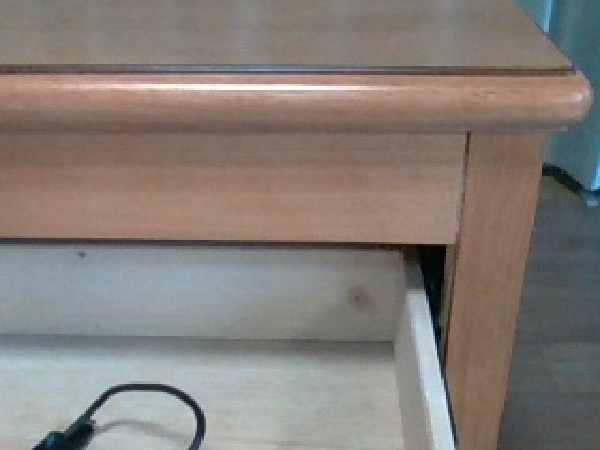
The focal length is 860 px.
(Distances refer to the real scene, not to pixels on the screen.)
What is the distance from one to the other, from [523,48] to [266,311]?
217 mm

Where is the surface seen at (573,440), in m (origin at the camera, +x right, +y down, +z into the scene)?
(0.293, 0.232, 0.905)

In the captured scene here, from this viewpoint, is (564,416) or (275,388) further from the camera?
(564,416)

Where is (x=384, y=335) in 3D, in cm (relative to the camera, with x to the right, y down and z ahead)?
(5.3, 7.0, 53.7)

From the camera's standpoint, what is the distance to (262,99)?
39.7cm

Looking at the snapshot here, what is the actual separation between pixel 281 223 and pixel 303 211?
13mm

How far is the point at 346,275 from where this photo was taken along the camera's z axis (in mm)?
518

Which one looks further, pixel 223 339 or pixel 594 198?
pixel 594 198

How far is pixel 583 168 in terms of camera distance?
147.3 cm

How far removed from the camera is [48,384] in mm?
506

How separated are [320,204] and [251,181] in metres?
0.036

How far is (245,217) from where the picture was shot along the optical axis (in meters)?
0.435

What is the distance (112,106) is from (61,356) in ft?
0.658

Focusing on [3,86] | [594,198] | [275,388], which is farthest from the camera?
[594,198]

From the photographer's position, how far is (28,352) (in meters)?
0.535

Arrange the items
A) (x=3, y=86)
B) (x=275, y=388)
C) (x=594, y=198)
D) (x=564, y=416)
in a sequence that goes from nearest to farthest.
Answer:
(x=3, y=86) < (x=275, y=388) < (x=564, y=416) < (x=594, y=198)

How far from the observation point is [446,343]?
46.6 cm

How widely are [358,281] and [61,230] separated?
0.181m

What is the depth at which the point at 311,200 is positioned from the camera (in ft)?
1.409

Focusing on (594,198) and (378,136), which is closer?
(378,136)

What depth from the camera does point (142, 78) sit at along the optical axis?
0.400m

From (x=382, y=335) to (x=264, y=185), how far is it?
0.158 meters

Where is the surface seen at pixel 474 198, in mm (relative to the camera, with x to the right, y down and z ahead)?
(86, -13, 426)
